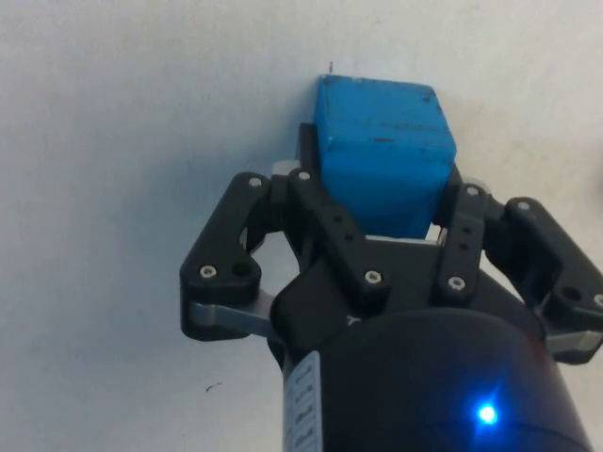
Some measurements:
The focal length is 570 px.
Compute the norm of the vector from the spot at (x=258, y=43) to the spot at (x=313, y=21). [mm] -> 24 mm
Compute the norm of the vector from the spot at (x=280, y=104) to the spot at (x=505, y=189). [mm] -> 124 mm
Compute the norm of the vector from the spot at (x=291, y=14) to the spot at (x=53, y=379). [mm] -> 292 mm
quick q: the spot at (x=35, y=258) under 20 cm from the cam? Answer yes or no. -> no
